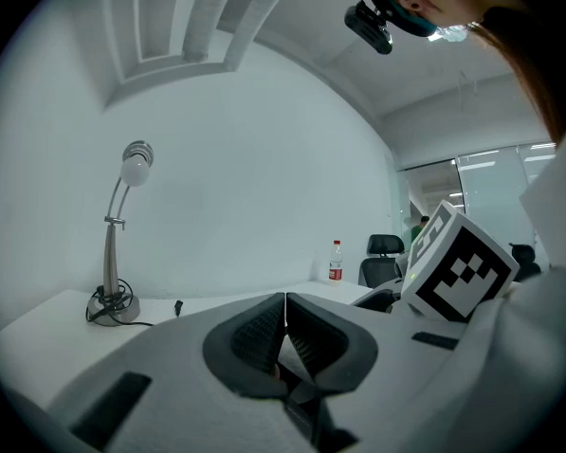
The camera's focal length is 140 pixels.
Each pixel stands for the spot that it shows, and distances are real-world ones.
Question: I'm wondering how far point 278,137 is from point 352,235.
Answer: 802 mm

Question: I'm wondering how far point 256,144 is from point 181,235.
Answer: 501 mm

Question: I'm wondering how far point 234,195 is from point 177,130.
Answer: 362 mm

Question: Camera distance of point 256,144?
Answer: 602 mm

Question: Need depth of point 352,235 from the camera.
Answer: 971 mm

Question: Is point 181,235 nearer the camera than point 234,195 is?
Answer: yes

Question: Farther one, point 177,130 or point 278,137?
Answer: point 278,137

